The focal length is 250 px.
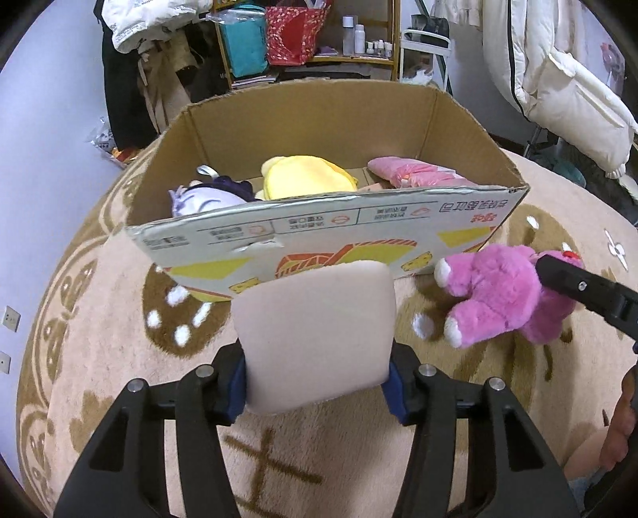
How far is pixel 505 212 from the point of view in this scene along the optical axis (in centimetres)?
12.7

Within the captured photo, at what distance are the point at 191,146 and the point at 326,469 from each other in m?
0.278

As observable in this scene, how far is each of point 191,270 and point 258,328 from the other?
0.253 ft

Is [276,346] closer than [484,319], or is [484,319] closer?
[276,346]

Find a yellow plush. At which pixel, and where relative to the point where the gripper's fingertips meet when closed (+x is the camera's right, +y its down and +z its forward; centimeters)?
(307, 177), offset (-0.7, -10.3, 6.6)

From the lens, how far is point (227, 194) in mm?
144

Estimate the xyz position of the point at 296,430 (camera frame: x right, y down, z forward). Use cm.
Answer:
(-1.3, 11.9, 14.1)

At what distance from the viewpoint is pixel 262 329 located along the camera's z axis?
0.089 metres

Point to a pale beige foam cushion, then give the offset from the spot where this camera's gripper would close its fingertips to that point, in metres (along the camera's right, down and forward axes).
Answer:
[314,334], offset (0.000, -0.007, -0.041)

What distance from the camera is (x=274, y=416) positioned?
0.483ft

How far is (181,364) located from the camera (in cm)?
16.6

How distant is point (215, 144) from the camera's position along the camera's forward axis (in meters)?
0.208

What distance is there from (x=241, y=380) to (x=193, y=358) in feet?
0.382

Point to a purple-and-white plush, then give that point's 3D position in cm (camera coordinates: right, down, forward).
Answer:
[207, 197], at (-6.5, -3.8, 13.6)

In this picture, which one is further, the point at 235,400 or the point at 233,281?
the point at 233,281

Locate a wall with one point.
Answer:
(48, 119)

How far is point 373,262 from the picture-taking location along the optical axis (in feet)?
0.313

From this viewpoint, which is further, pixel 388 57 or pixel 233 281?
pixel 388 57

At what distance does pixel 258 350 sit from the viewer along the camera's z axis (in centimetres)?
8.8

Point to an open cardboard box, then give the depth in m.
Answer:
[327, 231], 0.121 m

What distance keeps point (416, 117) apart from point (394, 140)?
0.117 feet

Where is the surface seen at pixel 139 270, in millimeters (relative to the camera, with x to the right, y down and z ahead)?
(-186, 11, 211)
